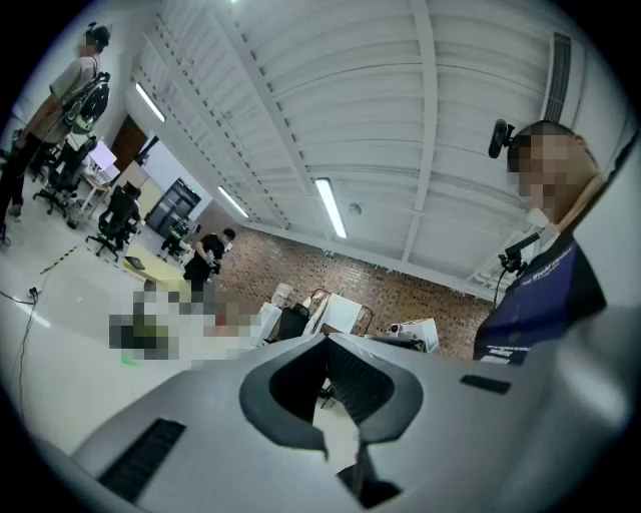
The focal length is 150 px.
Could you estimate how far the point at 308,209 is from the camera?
321.2cm

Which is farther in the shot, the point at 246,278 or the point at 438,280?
the point at 246,278

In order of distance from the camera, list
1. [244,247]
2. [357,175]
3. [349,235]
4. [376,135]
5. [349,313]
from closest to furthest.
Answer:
[376,135]
[357,175]
[349,313]
[349,235]
[244,247]

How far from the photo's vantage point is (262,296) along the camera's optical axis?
3.367 m

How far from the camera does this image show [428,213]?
172.7 centimetres

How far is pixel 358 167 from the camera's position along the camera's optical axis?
179.7 cm

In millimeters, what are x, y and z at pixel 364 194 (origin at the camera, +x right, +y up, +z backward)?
(586, 954, -2154)

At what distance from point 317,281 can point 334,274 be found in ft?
1.202

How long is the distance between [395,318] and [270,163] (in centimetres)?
350.6

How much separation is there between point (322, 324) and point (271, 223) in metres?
3.821

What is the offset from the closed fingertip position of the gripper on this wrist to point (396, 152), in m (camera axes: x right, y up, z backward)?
(0.775, 1.217, -1.274)

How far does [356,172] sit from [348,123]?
66.0cm

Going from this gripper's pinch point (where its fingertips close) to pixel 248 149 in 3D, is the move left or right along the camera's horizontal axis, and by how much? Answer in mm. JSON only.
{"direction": "left", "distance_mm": 1439}

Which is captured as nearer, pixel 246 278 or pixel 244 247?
pixel 246 278

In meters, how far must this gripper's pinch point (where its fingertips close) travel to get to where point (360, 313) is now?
2.261

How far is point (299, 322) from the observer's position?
218.9cm

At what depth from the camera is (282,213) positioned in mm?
3959

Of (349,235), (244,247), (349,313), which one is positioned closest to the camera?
(349,313)

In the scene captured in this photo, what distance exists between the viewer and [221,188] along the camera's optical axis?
3.265 meters

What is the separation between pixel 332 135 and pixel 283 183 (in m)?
1.555

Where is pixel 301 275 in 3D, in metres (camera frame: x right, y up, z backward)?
(-0.523, -0.392, -3.320)

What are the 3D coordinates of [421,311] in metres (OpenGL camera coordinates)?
(1.612, -0.905, -2.217)

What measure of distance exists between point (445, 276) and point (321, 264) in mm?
2504

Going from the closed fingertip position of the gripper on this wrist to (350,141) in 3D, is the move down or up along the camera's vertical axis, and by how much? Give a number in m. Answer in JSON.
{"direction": "up", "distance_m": 1.434}

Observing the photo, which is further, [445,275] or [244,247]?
[244,247]

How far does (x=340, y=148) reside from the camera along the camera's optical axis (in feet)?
5.451

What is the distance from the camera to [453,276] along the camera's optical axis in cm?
228.3
